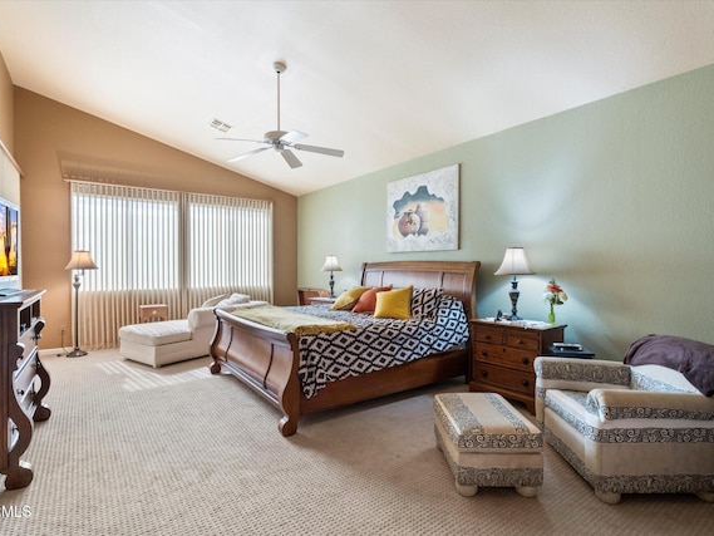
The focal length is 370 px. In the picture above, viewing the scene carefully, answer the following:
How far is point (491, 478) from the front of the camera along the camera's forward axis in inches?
81.1

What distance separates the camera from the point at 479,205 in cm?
431

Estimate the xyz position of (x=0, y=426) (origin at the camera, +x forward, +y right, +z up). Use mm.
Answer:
(2000, -2017, -894)

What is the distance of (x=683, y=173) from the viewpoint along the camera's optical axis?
289 cm

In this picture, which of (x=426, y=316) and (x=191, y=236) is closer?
(x=426, y=316)

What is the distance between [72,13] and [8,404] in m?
3.48

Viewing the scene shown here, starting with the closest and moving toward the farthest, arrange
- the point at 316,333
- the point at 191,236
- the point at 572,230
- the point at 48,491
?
the point at 48,491, the point at 316,333, the point at 572,230, the point at 191,236

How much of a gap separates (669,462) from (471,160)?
3310mm

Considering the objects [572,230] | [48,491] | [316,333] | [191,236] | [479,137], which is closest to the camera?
[48,491]

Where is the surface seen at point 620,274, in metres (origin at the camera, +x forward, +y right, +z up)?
(3.23, 2.24, -0.05)

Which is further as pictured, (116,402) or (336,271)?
(336,271)

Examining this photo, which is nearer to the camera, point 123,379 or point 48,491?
point 48,491

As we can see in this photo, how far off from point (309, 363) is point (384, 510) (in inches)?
47.5

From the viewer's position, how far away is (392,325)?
3544mm

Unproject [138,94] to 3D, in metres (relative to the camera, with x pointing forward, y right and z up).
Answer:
(4.65, -2.83, 2.24)

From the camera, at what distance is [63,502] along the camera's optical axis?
190 centimetres

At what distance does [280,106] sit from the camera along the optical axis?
4326mm

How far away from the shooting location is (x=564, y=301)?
11.0ft

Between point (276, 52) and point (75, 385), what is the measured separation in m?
3.96

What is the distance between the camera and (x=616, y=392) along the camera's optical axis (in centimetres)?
207

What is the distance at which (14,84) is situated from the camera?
4920mm

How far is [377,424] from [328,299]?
2915mm

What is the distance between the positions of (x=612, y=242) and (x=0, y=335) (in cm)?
446
